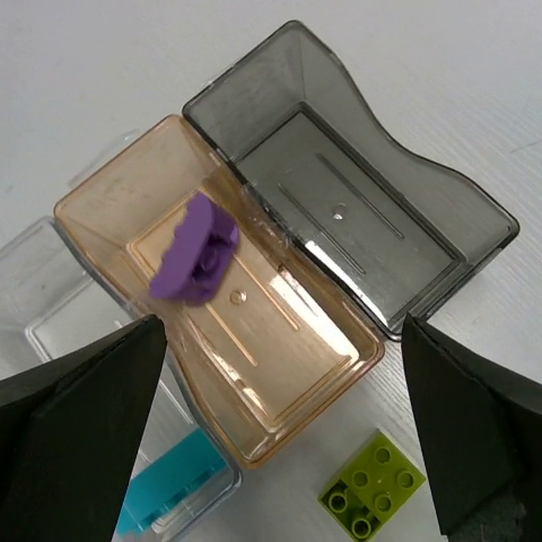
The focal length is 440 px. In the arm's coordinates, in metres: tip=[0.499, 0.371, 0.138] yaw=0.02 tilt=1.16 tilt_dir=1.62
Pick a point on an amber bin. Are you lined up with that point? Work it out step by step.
Amber bin: at (269, 352)
Going straight down, the gripper lands at: (301, 358)
Offset right in the image: about -0.019 m
Offset up in the image: about 0.004 m
Image right, in the arm's axes = (cos(yaw), sin(yaw)) = (cos(0.02), sin(0.02)) = (1.000, 0.020)
Image up, in the arm's axes = (-sin(yaw), cos(yaw)) = (-0.020, 1.000)
Move = offset right * image right + offset up * image up = -0.019 * (1.000, 0.020) + 0.004 * (-0.020, 1.000) = (-0.019, 0.004) m
Goal = tip + move = (0.499, 0.371) + (-0.019, 0.004) = (0.480, 0.375) m
Distance to move = sqrt((-0.019)^2 + 0.004^2) = 0.019 m
Lined up (within 0.02 m)? 0.019 < 0.02, so yes
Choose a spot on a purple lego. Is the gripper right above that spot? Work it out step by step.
Purple lego: at (195, 260)
Going straight down, the gripper lands at: (301, 358)
Offset right in the image: about -0.056 m
Offset up in the image: about 0.050 m
Image right, in the arm's axes = (cos(yaw), sin(yaw)) = (cos(0.02), sin(0.02)) = (1.000, 0.020)
Image up, in the arm's axes = (-sin(yaw), cos(yaw)) = (-0.020, 1.000)
Move = offset right * image right + offset up * image up = -0.056 * (1.000, 0.020) + 0.050 * (-0.020, 1.000) = (-0.057, 0.049) m
Goal = tip + move = (0.499, 0.371) + (-0.057, 0.049) = (0.442, 0.420) m
Distance to move = sqrt((-0.057)^2 + 0.049^2) = 0.075 m
Lined up (within 0.02 m)? 0.075 >= 0.02, so no
